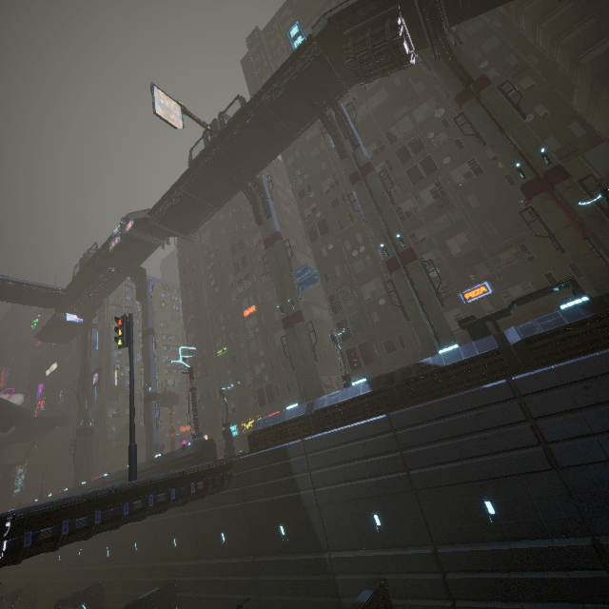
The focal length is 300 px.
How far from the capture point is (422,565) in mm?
13992

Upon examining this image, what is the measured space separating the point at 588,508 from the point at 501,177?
23.9 metres

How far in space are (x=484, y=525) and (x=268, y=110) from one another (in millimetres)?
31790

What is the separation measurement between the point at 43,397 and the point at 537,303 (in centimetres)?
10233

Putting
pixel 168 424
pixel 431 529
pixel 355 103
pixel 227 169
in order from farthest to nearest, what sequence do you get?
1. pixel 168 424
2. pixel 355 103
3. pixel 227 169
4. pixel 431 529

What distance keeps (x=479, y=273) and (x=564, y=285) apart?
32.3ft

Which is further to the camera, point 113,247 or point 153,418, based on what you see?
point 113,247

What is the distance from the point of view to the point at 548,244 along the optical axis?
896 inches

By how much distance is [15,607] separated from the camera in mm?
40438

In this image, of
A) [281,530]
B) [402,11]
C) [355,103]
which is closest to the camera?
[281,530]

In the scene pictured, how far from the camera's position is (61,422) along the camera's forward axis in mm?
54844

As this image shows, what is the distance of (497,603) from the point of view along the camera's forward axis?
12273 mm

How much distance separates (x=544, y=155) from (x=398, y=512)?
70.6 ft

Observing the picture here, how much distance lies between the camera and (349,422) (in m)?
17.9

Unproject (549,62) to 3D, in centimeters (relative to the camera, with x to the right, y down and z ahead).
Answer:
(2023, -1999, 2514)

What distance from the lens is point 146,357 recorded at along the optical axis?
4131cm

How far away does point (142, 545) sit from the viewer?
26.9 meters

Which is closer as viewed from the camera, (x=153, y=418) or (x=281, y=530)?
(x=281, y=530)

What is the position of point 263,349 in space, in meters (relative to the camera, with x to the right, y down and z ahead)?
(-4.91, 5.37, 36.16)

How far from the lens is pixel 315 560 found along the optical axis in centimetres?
1703

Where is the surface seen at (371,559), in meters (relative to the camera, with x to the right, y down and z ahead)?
(3.38, 12.81, 15.32)

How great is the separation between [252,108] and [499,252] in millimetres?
24379

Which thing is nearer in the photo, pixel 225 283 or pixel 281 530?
pixel 281 530
